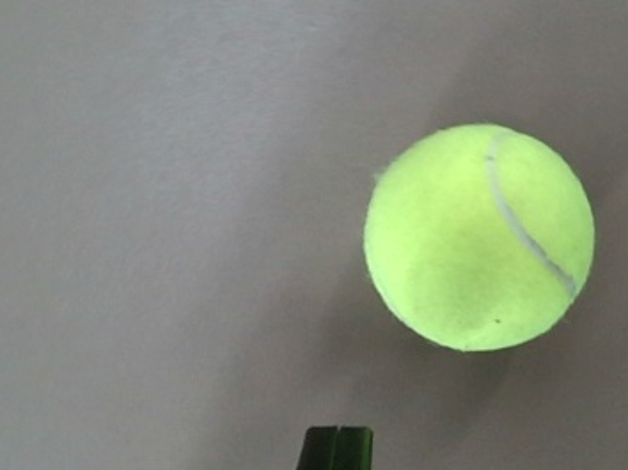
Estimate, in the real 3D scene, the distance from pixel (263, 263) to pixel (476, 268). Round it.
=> ~3 inches.
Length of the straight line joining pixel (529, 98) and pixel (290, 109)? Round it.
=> ~3 inches.
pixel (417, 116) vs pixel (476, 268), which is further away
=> Pixel (417, 116).
